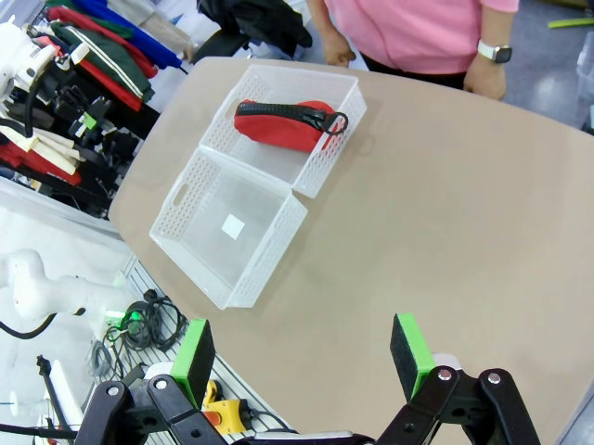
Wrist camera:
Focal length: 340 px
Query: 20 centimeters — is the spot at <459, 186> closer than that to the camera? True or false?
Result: False.
